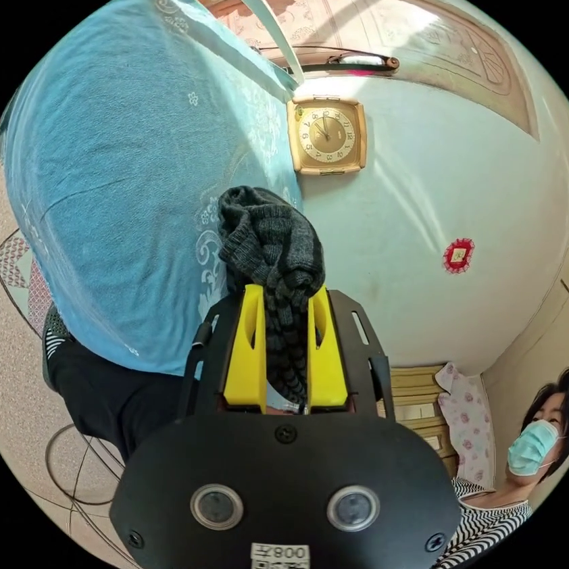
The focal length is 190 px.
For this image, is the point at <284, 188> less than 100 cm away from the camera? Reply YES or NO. YES
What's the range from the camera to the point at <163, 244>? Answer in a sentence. The point at <163, 244> has a depth from the camera of 20.9 cm.
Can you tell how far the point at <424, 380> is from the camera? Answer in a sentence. The estimated depth of the point at <424, 380> from the camera is 194.4 cm.
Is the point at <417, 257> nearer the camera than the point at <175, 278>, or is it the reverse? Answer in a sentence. Between the point at <417, 257> and the point at <175, 278>, the lens is nearest to the point at <175, 278>.
